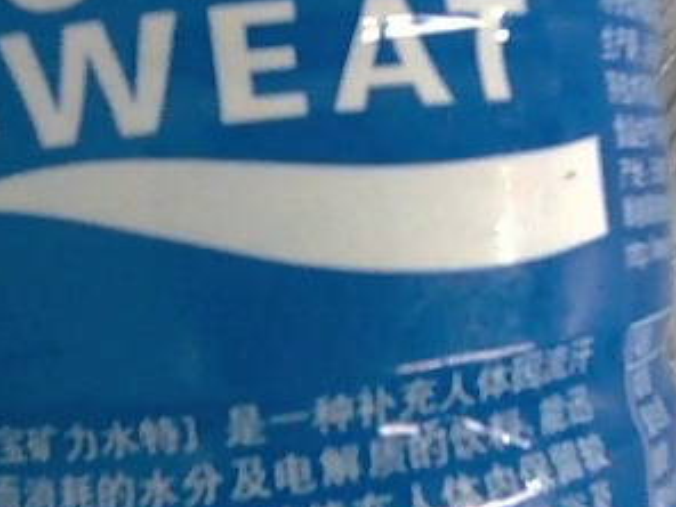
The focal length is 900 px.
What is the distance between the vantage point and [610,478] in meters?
0.064

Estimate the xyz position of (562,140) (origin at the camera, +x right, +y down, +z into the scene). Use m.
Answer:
(0.015, -0.008, 0.063)

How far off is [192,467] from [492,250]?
0.077 feet

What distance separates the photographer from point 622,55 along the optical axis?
6.8 centimetres

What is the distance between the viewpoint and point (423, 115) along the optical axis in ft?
0.187

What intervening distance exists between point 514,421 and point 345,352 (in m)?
0.013

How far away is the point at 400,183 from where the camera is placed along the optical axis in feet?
0.185

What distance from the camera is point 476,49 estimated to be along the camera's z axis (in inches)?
2.31

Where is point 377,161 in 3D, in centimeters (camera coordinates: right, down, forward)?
(0.2, -0.6, 5.6)

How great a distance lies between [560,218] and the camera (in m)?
0.062

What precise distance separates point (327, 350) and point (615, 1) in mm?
35

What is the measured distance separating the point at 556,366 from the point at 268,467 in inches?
0.83

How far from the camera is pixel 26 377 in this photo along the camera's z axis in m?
0.055

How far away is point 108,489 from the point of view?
5.4cm

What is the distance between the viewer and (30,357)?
5.5 cm

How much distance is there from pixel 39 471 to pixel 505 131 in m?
0.037

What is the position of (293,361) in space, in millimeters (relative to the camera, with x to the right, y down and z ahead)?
(-3, 7, 54)
